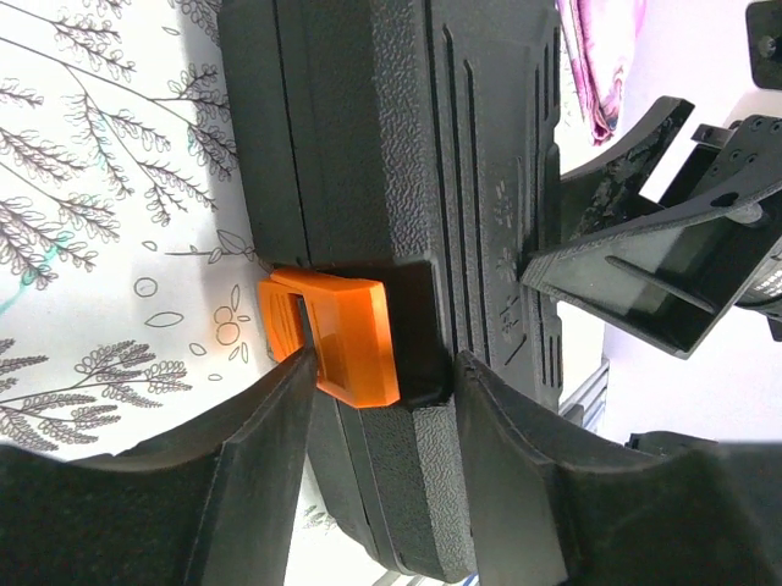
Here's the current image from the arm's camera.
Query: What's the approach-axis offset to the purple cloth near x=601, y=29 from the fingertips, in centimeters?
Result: 39.3 centimeters
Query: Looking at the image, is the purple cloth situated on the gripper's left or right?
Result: right
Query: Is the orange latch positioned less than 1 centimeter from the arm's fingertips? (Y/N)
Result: N
